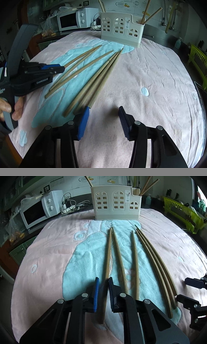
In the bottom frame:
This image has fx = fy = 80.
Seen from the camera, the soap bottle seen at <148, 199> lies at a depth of 0.668 meters.
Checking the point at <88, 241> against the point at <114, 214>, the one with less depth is the point at <88, 241>.
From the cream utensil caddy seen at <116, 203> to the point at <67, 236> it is 0.209 meters.
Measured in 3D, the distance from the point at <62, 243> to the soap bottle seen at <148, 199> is 1.083 meters.
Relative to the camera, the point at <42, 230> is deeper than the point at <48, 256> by 0.140 meters.
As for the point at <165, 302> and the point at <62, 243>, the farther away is the point at <62, 243>.
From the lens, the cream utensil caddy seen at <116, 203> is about 0.237 meters away.
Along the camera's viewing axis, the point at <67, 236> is 0.228 meters out.
